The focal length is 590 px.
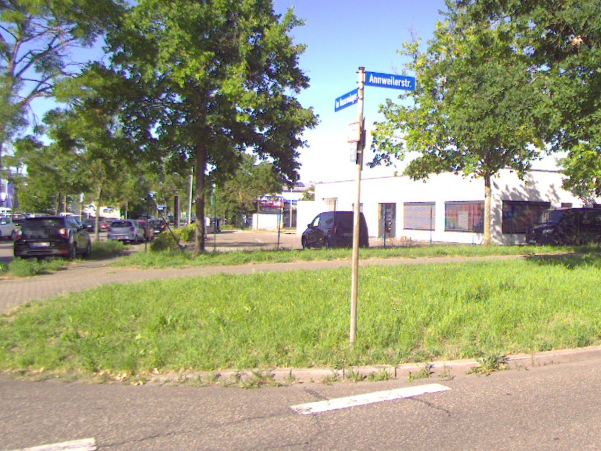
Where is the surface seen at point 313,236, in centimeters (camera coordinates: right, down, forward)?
(59, 41, 2353)

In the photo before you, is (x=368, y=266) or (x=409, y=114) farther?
(x=409, y=114)

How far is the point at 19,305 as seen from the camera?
10.1m

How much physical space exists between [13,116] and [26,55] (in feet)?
13.2

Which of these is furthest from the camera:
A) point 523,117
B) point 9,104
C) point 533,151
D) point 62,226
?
point 533,151

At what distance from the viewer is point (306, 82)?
19.5m

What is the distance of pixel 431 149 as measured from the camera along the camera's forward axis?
78.3 ft

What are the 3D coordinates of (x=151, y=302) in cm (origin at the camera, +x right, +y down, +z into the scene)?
(-227, 113, 960)

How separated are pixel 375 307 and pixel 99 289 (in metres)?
5.65

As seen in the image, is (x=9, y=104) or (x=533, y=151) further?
(x=533, y=151)

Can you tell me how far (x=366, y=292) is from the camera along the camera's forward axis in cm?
962

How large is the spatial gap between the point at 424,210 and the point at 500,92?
29859mm

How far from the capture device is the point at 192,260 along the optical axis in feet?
53.4

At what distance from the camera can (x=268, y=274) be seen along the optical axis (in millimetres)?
12867

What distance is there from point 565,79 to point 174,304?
8.25 meters

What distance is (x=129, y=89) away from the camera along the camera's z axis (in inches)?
750

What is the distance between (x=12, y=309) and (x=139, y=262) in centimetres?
667

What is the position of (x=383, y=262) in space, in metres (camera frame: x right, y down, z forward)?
(2.15, 0.90, 14.91)

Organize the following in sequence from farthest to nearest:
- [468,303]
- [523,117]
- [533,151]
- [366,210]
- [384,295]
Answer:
[366,210]
[533,151]
[523,117]
[384,295]
[468,303]

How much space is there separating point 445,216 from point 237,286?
28793 mm

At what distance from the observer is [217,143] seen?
17.7 m

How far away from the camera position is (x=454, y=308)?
7.29 meters

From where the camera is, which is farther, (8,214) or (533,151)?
(8,214)
